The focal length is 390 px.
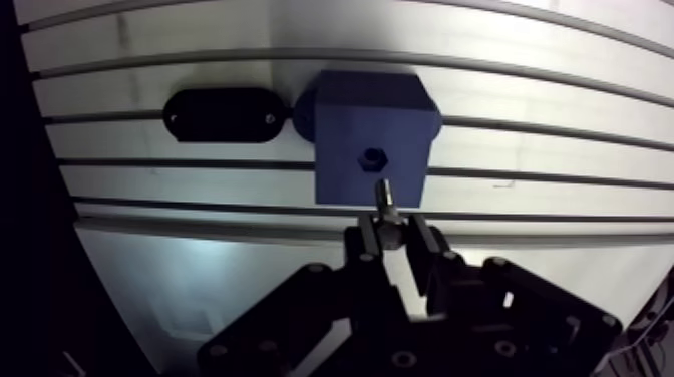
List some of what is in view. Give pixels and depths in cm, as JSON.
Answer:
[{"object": "blue block", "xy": [373, 135], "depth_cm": 23.7}, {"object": "black oval holder", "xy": [223, 113], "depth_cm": 29.4}]

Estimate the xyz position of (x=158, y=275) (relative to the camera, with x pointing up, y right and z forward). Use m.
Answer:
(-0.097, -0.192, 0.417)

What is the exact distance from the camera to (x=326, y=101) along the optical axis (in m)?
0.233

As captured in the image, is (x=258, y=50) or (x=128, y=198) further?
(x=128, y=198)

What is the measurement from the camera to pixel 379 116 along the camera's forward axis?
229mm

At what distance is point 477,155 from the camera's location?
31.8 centimetres

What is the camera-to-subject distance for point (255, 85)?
294 mm

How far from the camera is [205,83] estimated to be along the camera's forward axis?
29.4 centimetres

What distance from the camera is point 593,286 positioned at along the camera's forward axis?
398 mm

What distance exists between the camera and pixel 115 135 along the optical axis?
32.6 cm

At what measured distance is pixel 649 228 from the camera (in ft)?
1.163

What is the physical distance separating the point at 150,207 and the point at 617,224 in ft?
1.730

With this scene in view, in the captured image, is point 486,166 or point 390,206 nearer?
point 390,206

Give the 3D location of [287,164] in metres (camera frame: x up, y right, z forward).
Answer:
(0.024, -0.031, 0.341)

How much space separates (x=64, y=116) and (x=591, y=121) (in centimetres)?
50.8

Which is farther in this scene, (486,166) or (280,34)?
(486,166)

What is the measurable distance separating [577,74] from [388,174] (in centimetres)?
19.4

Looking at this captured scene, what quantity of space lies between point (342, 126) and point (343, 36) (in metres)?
0.081
